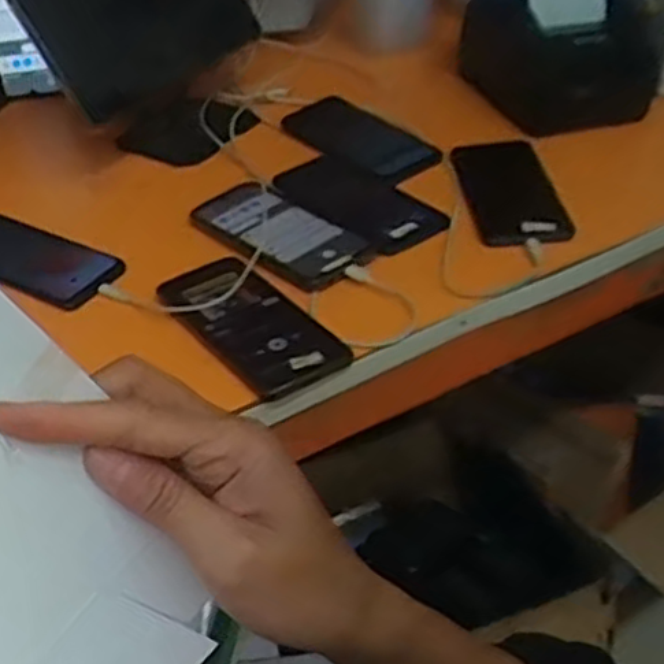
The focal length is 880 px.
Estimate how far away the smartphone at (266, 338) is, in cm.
68.0
